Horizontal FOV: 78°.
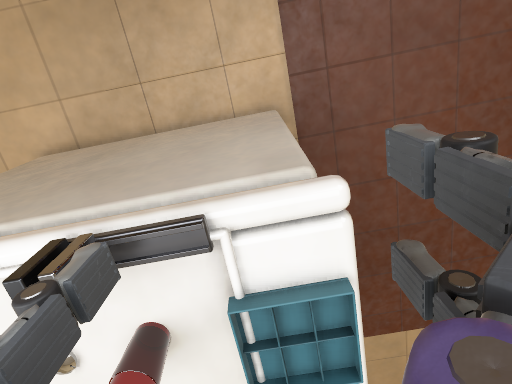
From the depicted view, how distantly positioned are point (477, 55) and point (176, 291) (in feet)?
4.34

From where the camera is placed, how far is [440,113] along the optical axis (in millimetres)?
1234

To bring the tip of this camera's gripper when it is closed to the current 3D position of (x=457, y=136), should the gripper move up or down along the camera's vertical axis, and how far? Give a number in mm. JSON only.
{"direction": "up", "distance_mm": 37}

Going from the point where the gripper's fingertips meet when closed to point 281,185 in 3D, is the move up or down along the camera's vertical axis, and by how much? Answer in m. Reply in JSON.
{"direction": "up", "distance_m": 0.029}

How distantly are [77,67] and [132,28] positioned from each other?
25.4 centimetres

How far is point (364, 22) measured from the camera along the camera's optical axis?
1.12 m

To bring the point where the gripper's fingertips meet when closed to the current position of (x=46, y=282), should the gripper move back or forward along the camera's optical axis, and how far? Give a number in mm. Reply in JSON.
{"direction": "back", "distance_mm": 27}

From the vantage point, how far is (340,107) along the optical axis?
122.0 centimetres

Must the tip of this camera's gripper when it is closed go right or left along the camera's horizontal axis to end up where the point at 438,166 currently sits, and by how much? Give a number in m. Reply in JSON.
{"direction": "right", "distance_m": 0.059}

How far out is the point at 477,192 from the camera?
0.08m

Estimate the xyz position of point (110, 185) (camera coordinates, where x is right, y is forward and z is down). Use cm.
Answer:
(-28.8, 62.4, -1.3)

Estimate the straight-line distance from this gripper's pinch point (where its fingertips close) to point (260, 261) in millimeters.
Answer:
319

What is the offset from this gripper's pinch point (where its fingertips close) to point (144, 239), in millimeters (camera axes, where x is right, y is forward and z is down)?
(-145, 274, 44)

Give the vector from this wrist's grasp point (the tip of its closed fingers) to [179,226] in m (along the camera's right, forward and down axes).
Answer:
(-0.095, 0.263, 0.025)

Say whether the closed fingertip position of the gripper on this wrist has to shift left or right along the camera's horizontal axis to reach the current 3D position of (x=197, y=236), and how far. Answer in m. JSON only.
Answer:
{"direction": "left", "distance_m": 0.074}

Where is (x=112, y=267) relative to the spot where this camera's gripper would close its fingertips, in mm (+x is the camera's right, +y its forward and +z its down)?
(-62, -1, 15)

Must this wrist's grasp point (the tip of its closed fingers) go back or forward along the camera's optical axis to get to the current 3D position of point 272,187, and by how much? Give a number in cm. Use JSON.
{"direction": "forward", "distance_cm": 29.5}

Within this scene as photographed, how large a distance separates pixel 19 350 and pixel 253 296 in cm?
39.4

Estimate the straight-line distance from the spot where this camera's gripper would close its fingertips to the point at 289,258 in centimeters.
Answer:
32.0

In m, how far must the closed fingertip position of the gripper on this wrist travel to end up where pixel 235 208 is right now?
0.28
